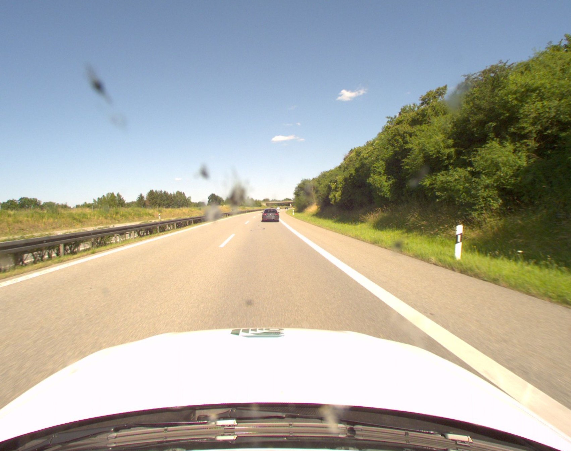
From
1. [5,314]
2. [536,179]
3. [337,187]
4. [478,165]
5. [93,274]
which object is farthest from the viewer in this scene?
[337,187]

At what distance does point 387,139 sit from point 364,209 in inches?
350

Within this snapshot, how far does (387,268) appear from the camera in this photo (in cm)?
826

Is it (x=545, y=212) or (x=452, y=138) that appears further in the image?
(x=452, y=138)

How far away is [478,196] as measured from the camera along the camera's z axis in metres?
13.5

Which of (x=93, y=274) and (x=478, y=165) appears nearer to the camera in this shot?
(x=93, y=274)

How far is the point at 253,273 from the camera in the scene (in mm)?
7448

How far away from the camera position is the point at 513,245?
38.1 ft

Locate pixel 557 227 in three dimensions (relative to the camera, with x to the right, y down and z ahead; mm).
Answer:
(8095, 15, 10738)

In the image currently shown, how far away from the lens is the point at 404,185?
23592 millimetres

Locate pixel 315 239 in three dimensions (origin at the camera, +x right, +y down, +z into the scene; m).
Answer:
(1.28, 0.60, 15.37)

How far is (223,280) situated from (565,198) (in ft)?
36.2

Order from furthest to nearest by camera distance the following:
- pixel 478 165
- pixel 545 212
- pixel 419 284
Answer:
1. pixel 478 165
2. pixel 545 212
3. pixel 419 284

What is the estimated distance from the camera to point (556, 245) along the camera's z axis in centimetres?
1002

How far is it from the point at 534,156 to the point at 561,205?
5.02m

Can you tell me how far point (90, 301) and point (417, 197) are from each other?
1955 cm

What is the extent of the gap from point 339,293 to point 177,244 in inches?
351

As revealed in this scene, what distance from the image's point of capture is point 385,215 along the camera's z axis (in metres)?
23.0

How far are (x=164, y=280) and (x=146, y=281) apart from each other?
14.4 inches

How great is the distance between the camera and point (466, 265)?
7.98m

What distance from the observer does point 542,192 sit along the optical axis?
11.8m

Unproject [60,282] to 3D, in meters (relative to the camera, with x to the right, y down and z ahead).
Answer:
(-4.65, 1.16, 6.31)

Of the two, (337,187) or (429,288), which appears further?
(337,187)
